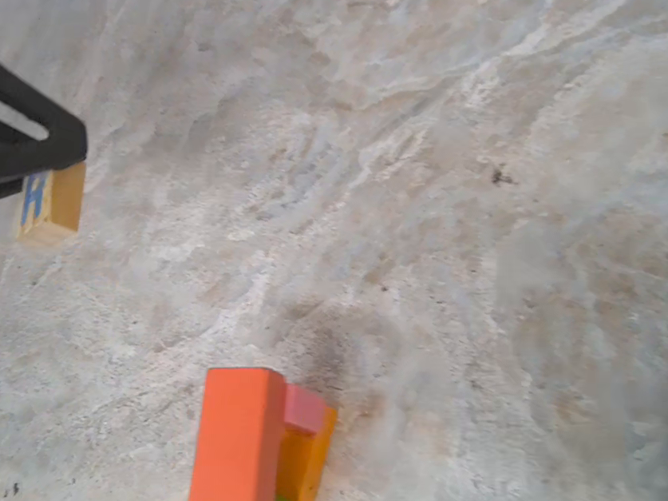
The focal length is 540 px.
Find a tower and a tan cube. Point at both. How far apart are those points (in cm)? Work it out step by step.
Tower: at (235, 458), depth: about 19.7 cm
Tan cube: at (53, 200), depth: about 21.4 cm
Difference across the image: about 11.7 cm
Depth difference = 21.4 - 19.7 = 1.7 cm
Straight-line distance = sqrt(difference across the image^2 + depth difference^2) = sqrt(11.7^2 + 1.7^2) = 11.8 cm
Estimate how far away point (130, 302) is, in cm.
33.7
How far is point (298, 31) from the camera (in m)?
0.344
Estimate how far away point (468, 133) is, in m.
0.263
